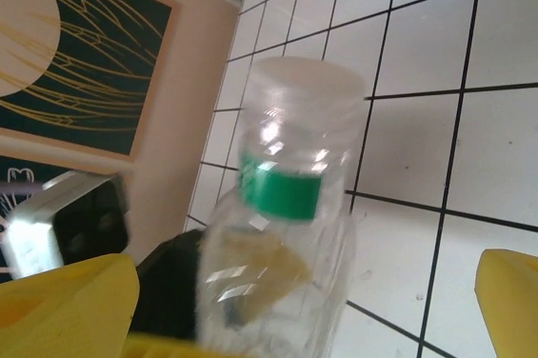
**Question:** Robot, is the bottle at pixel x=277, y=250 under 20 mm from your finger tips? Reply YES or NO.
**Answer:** NO

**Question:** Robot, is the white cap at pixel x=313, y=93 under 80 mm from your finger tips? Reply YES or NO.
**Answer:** YES

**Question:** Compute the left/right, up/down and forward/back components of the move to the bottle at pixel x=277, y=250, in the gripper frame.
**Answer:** 9 mm to the left, 25 mm down and 33 mm forward

